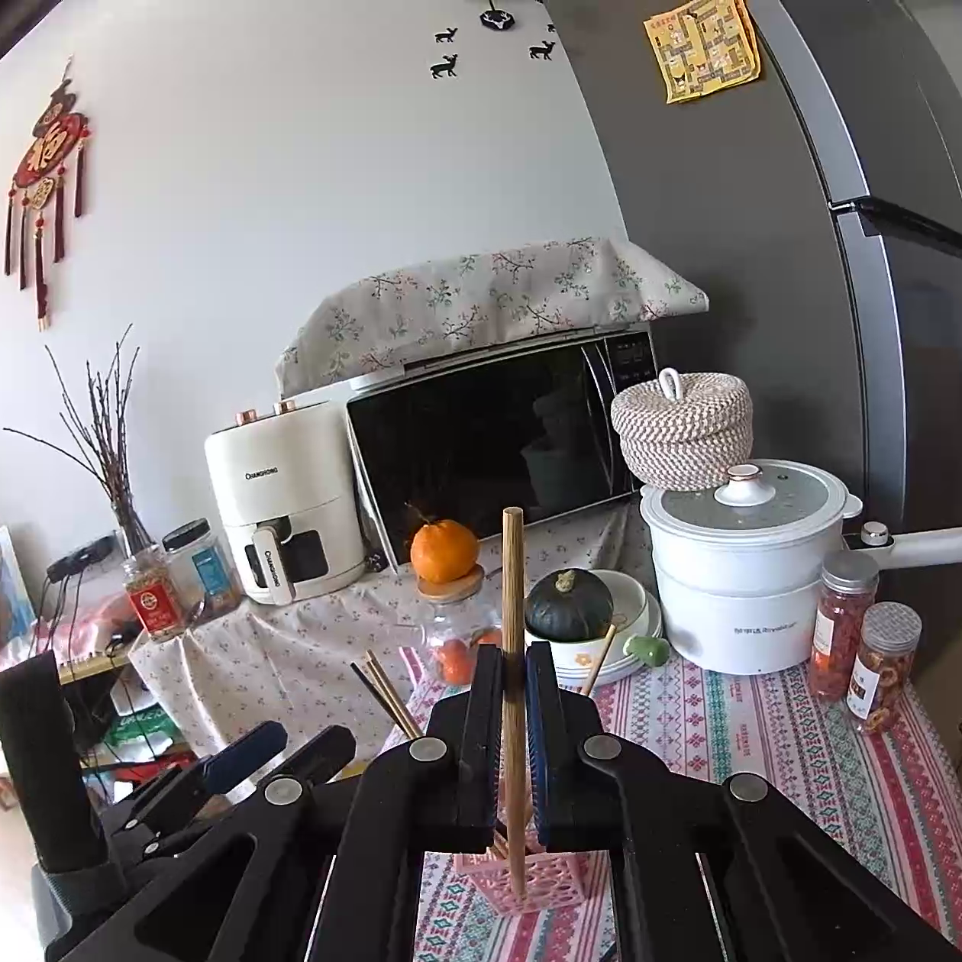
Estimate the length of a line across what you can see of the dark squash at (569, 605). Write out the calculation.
Real size ~ 7.9 cm
Edge pixels: (569, 569), (569, 641)
Size in pixels = 641 - 569 = 72 px
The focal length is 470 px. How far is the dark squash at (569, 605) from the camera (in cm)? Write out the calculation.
Distance = focal length * real size / size in pixels = 470 * 7.9 / 72 = 51.6 cm
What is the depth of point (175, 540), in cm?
63.4
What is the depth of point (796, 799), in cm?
30.4
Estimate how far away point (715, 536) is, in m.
0.400
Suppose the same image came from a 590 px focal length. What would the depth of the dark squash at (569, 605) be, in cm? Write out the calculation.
Distance = focal length * real size / size in pixels = 590 * 7.9 / 72 = 64.7 cm
